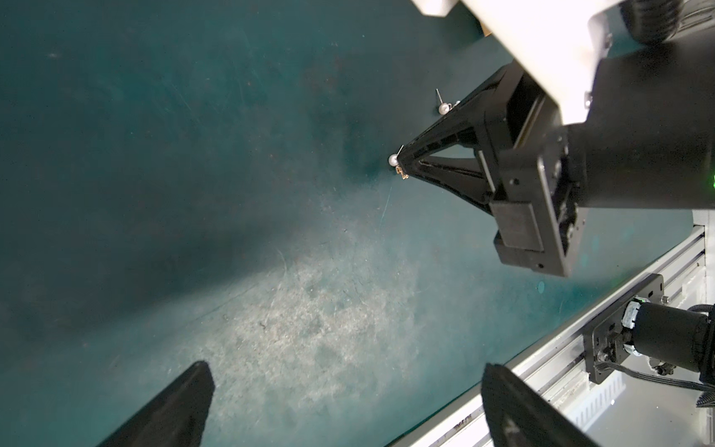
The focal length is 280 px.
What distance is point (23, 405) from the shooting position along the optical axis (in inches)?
4.67

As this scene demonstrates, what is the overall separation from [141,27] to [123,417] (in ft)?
0.588

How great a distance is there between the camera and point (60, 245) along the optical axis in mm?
122

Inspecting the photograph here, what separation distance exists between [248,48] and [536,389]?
0.384m

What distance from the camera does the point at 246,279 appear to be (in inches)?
6.31

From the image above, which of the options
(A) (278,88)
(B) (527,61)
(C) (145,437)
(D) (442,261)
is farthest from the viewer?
(D) (442,261)

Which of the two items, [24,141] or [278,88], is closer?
[24,141]

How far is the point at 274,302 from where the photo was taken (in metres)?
0.168

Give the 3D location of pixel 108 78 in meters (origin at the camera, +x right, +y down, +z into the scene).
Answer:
(-0.116, -0.063, 0.127)

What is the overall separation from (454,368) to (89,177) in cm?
27.4

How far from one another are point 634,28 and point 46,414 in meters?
0.271

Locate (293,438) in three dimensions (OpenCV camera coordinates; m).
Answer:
(-0.041, 0.128, 0.178)

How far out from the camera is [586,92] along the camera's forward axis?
0.099 m

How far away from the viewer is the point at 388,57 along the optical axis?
0.198 metres

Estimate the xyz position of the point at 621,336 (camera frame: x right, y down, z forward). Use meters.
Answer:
(0.325, 0.131, 0.356)

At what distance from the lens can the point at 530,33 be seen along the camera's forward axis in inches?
3.08

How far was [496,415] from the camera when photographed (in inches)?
3.50

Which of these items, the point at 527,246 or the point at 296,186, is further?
the point at 296,186

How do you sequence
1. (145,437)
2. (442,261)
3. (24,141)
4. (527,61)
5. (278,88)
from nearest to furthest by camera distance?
1. (145,437)
2. (527,61)
3. (24,141)
4. (278,88)
5. (442,261)

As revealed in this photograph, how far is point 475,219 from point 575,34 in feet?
0.571

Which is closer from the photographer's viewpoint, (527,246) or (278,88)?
(527,246)

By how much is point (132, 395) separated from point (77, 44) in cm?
15.7

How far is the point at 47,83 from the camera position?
0.117 m
